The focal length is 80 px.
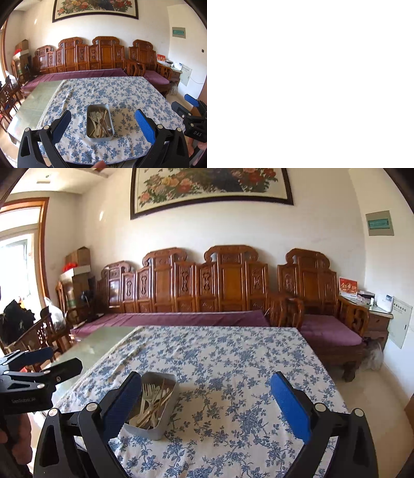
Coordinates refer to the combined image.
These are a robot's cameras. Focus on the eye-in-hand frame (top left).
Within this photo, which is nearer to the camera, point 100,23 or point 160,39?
point 100,23

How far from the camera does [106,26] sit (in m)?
1.208

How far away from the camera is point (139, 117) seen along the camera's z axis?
0.327 ft

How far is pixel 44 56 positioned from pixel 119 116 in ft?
6.056

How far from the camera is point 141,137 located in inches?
12.18

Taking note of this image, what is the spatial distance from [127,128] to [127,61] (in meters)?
1.121

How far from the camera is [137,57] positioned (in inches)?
57.21

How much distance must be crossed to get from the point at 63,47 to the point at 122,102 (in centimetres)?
148.5

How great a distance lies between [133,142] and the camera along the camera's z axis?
11.66 inches

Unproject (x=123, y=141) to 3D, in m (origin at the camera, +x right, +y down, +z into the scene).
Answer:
(0.096, 0.253, 0.310)

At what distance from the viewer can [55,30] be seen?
43.49 inches

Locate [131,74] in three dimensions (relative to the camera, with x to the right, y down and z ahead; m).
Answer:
(0.426, -0.202, 1.167)

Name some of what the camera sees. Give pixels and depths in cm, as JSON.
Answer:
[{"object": "carved wooden bench", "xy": [90, 59], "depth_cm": 142.4}, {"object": "grey metal tin", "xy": [100, 139], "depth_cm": 28.9}, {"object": "floral cloth", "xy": [116, 93], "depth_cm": 64.5}]

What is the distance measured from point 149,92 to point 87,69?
118.7 cm

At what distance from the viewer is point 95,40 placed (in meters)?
1.303

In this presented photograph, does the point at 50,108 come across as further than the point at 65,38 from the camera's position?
No

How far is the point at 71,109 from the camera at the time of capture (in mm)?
485

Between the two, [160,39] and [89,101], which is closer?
[89,101]
